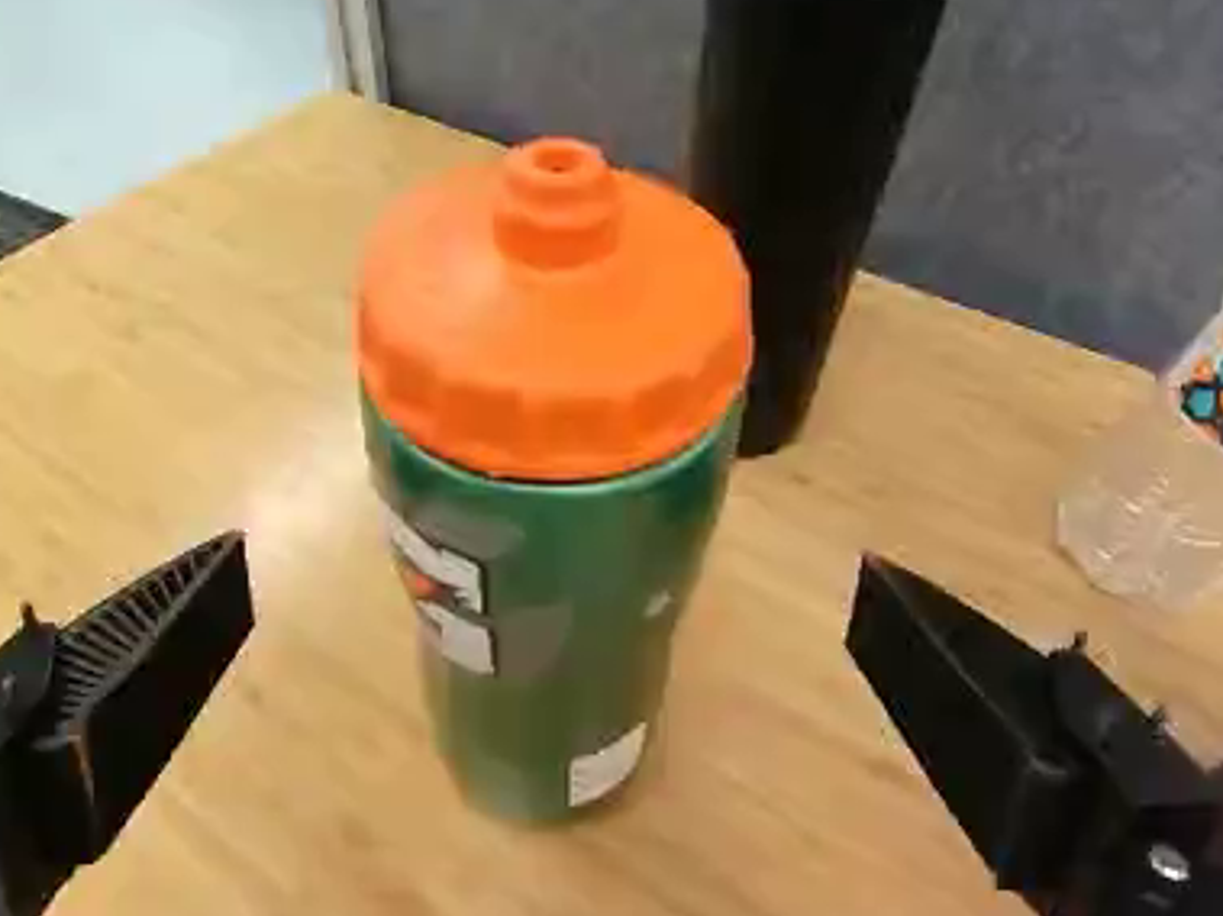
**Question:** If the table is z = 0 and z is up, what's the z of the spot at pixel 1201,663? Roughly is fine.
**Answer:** roughly 0 cm

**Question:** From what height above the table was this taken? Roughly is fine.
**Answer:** roughly 28 cm

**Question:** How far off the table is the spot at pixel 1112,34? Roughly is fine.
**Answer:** roughly 14 cm

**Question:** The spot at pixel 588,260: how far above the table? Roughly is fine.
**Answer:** roughly 21 cm

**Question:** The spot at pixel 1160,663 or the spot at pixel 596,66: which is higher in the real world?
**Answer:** the spot at pixel 596,66

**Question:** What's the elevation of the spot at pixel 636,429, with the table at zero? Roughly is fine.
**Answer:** roughly 19 cm

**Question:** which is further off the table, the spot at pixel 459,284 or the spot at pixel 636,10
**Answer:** the spot at pixel 459,284

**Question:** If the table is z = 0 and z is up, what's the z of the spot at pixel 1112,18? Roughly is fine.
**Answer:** roughly 15 cm

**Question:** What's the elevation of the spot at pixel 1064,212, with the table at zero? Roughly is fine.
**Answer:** roughly 6 cm

